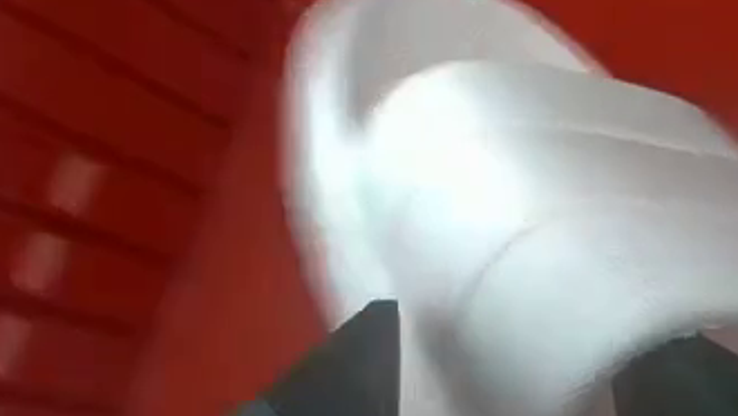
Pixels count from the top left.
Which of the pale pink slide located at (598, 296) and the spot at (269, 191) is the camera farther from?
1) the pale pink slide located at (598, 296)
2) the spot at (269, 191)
2)
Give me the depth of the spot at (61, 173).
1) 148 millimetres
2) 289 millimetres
2)
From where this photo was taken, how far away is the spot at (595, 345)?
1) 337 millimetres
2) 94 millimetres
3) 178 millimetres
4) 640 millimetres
2)
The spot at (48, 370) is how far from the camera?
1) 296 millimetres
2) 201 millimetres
1)
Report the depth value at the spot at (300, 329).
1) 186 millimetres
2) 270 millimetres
2)
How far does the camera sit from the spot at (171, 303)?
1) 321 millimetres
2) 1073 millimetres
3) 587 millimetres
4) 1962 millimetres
1)
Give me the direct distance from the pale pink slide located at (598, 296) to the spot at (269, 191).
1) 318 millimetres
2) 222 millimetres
2)
